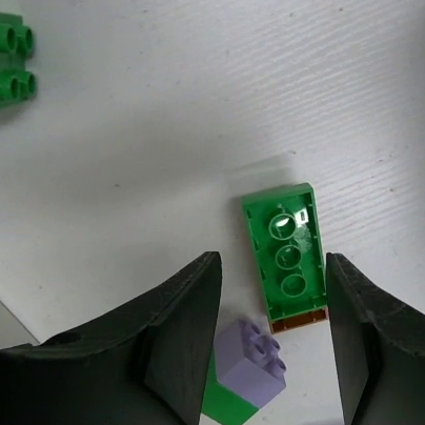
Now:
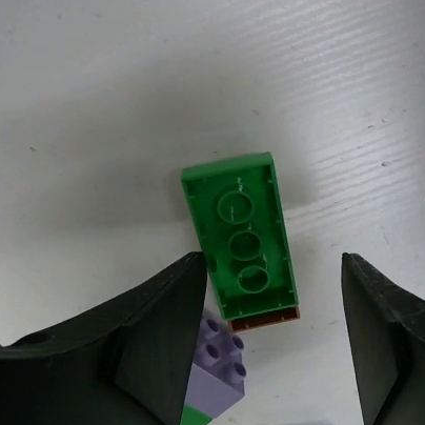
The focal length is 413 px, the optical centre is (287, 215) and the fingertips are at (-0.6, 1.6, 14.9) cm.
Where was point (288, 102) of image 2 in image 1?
[318, 144]
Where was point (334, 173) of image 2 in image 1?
[352, 198]
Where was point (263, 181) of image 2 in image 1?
[304, 205]
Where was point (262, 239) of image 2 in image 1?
[302, 252]
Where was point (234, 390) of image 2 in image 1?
[278, 382]
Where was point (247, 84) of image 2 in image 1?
[287, 131]
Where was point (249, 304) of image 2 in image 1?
[290, 306]
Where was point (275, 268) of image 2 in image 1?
[311, 276]
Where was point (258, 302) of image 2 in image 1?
[297, 304]
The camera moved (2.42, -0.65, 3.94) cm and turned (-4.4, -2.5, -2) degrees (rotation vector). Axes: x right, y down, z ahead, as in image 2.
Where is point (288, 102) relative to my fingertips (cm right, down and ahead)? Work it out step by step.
Match in image 1: (318, 144)
Lens distortion: small
Corrected for the turn = (318, 144) rotated by (4.4, 2.5, 2) degrees = (340, 112)
Shift in x = 340 - 288 = 52 px
Pixels from centre = 340 - 287 = 53 px
Depth = (focal length * move right - pixels from centre * move ahead) / shift = (413 * 2.42 - 53 * 3.94) / 52 = (999.46 - 208.82) / 52 = 790.64 / 52 = 15.2 cm
Right of the camera = (x - centre x) * depth / focal length = (288 - 287) * 15.2 / 413 = 0.0 cm
Down from the camera = (y - centre y) * depth / focal length = (102 - 215) * 15.2 / 413 = -4.2 cm
From the fingertips = (right, down, depth) - fingertips = (0.0, -4.2, 15.2) - (-0.6, 1.6, 14.9) = (0.6, -5.8, 0.3) cm
Would closing now pinch that exact spot? no
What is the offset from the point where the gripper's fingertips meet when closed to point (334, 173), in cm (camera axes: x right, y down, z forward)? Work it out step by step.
Match in image 1: (352, 198)
Lens distortion: small
Corrected for the turn = (352, 198) rotated by (4.4, 2.5, 2) degrees = (372, 168)
Shift in x = 372 - 334 = 38 px
Pixels from centre = 372 - 287 = 85 px
Depth = (focal length * move right - pixels from centre * move ahead) / shift = (413 * 2.42 - 85 * 3.94) / 38 = (999.46 - 334.9) / 38 = 664.56 / 38 = 17.5 cm
Right of the camera = (x - centre x) * depth / focal length = (334 - 287) * 17.5 / 413 = 2.0 cm
Down from the camera = (y - centre y) * depth / focal length = (173 - 215) * 17.5 / 413 = -1.8 cm
From the fingertips = (right, down, depth) - fingertips = (2.0, -1.8, 17.5) - (-0.6, 1.6, 14.9) = (2.6, -3.4, 2.6) cm
Would closing now pinch that exact spot? no
